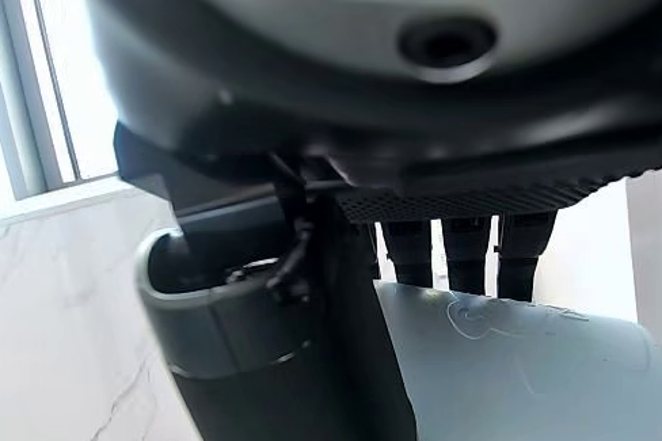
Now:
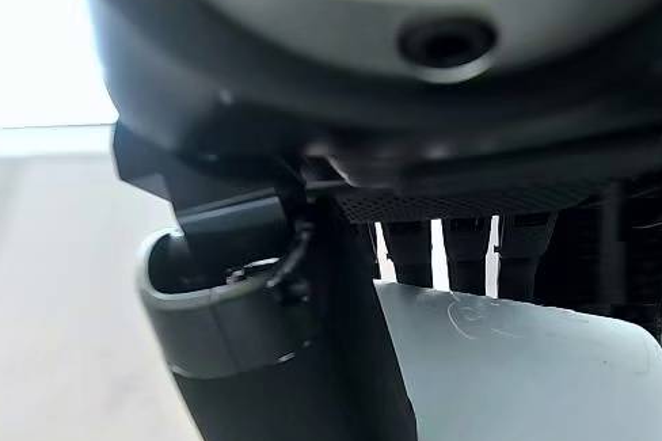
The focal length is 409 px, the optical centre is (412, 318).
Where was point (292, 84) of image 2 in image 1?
on the gripper
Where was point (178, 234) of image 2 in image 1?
on the gripper
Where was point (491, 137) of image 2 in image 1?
on the gripper
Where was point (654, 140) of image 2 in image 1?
on the gripper
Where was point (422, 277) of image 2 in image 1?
on the gripper
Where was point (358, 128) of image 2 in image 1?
on the gripper
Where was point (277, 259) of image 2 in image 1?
on the gripper
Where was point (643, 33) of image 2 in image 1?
on the gripper
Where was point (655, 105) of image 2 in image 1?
on the gripper
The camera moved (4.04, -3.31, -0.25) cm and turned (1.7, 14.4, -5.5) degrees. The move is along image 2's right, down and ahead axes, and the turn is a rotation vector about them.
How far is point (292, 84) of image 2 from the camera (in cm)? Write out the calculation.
In image 1: it moves with the camera, so can't triangulate
Estimated depth: about 4.6 cm
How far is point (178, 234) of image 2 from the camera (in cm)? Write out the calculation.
In image 1: it moves with the camera, so can't triangulate
Estimated depth: about 6.2 cm
